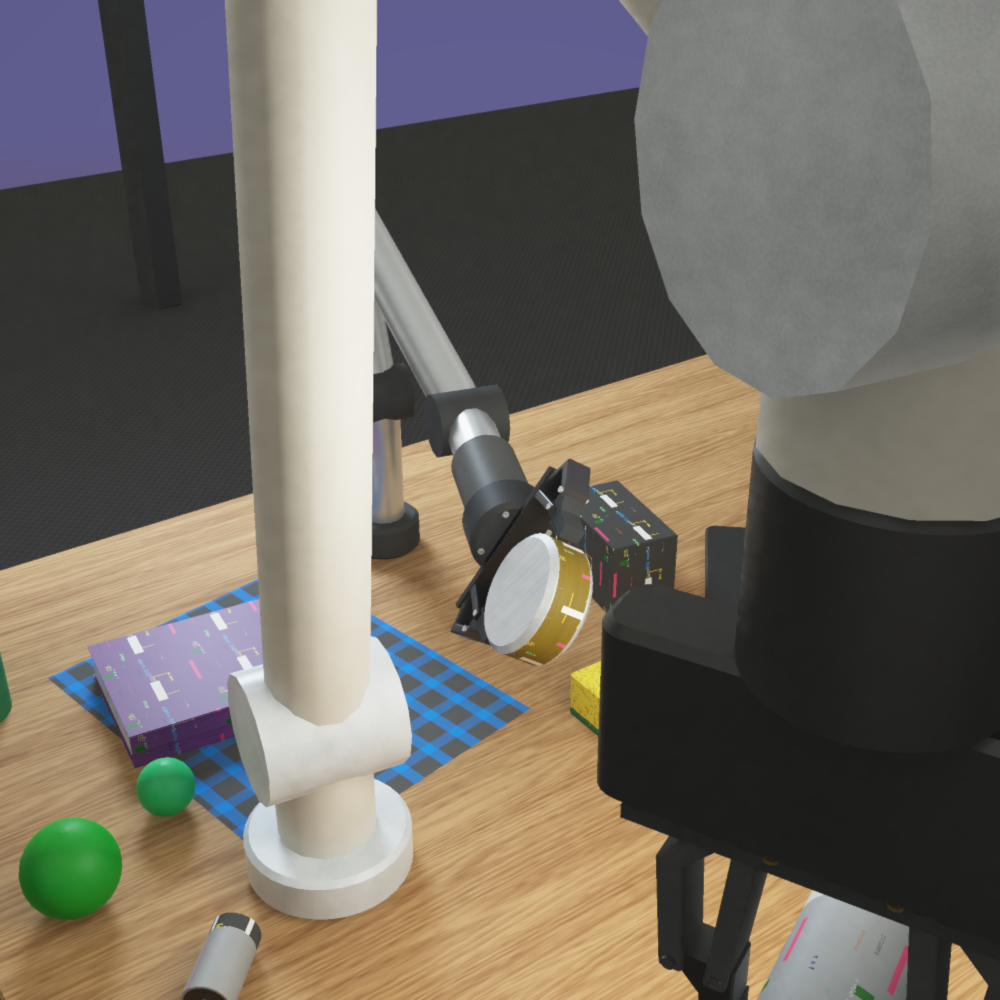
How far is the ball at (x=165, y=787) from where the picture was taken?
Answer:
Approximately 95.4 cm.
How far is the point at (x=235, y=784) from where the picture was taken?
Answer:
Approximately 100.9 cm.
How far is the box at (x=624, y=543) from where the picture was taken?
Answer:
Approximately 117.9 cm.
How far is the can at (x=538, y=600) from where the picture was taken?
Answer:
Approximately 84.5 cm.
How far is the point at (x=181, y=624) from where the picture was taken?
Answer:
Approximately 114.7 cm.
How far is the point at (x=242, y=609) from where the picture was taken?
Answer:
Approximately 116.7 cm.
